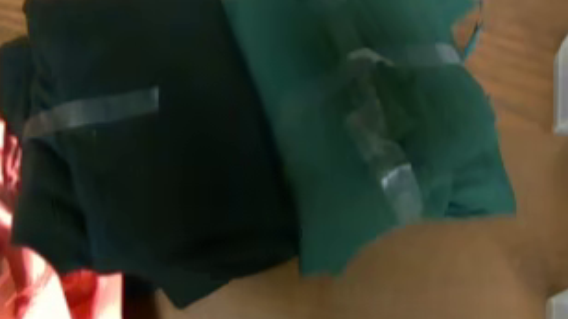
**Question:** Distance from the point at column 408, row 45 to the point at column 312, row 227?
A. 16 millimeters
B. 59 millimeters
C. 114 millimeters
D. 30 millimeters
**Answer:** C. 114 millimeters

**Question:** Length of the straight line joining the point at column 456, row 266 and the point at column 543, row 63?
A. 744 millimeters
B. 149 millimeters
C. 435 millimeters
D. 254 millimeters
**Answer:** B. 149 millimeters

**Question:** closest to cam between the point at column 408, row 45 and the point at column 543, row 63?
A. the point at column 408, row 45
B. the point at column 543, row 63
**Answer:** A. the point at column 408, row 45

**Question:** Find the depth of the point at column 373, row 139.
A. 89 millimeters
B. 569 millimeters
C. 165 millimeters
D. 306 millimeters
**Answer:** D. 306 millimeters

